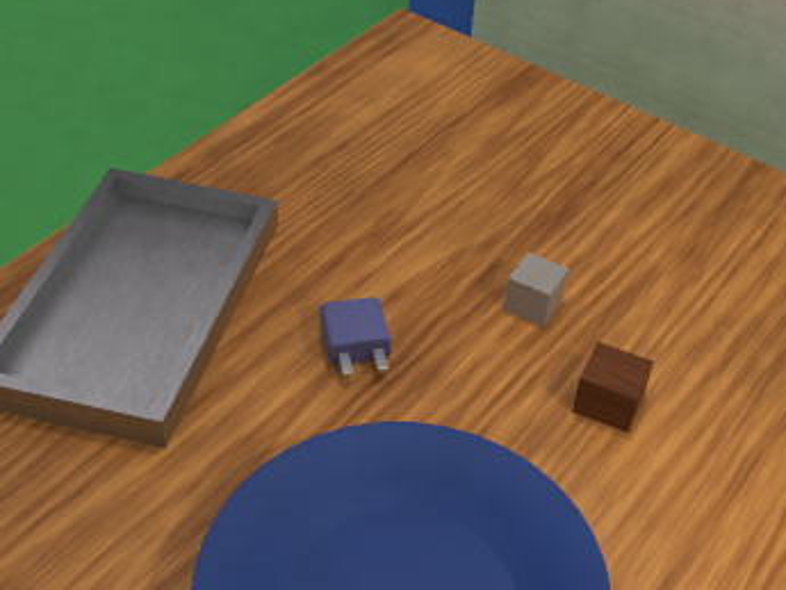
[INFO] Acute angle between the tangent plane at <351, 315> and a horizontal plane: 0°
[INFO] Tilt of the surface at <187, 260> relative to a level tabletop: 0°
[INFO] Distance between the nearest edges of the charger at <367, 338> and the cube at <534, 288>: 8 cm
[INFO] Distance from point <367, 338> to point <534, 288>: 11 cm
